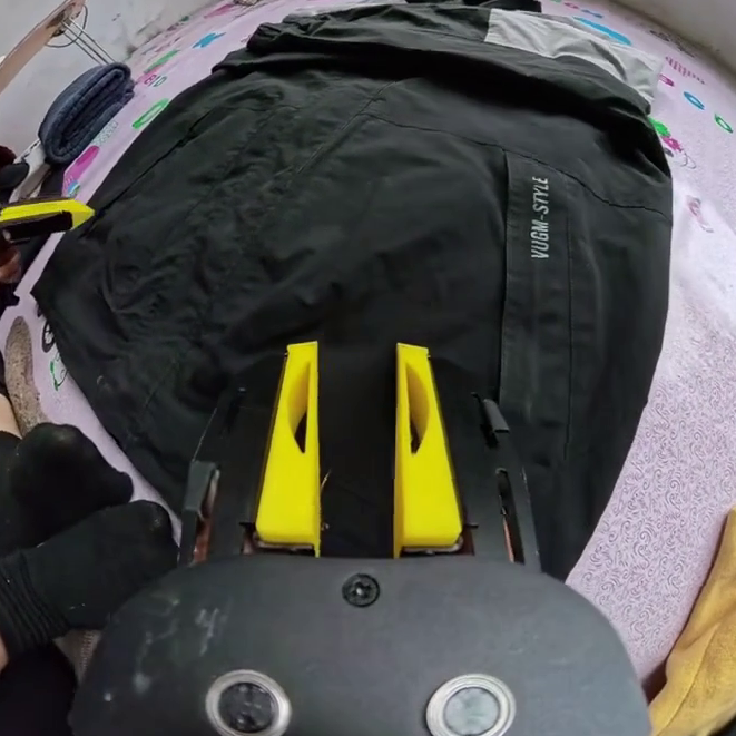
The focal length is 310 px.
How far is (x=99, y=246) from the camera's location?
349 millimetres

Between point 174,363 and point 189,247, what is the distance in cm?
13.6

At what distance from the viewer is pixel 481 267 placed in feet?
0.767

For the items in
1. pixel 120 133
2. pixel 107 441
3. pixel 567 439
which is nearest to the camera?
pixel 567 439

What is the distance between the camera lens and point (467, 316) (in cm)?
23.0

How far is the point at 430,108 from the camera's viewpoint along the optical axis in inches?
11.34

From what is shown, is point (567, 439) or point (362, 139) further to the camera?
point (362, 139)

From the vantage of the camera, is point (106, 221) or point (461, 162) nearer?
point (461, 162)

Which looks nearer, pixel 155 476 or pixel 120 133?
pixel 155 476

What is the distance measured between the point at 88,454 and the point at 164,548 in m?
0.110

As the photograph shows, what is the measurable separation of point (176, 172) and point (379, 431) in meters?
0.462

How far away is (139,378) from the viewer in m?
0.268

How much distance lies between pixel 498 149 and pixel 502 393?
0.243 meters

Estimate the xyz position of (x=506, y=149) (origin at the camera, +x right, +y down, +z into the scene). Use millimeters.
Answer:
(142, -217, 252)

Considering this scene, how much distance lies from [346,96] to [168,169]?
29.1 cm

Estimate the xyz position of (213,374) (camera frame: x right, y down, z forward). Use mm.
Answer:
(-131, 7, 246)

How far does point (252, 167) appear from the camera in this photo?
12.47 inches

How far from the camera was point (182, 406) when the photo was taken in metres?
0.250

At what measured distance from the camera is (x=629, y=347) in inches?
7.63

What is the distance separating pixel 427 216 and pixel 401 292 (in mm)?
74

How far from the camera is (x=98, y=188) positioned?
1.318ft

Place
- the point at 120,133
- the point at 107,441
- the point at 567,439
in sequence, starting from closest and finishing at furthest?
the point at 567,439 → the point at 107,441 → the point at 120,133

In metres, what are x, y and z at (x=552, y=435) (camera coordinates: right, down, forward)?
(0.131, 0.049, 0.199)
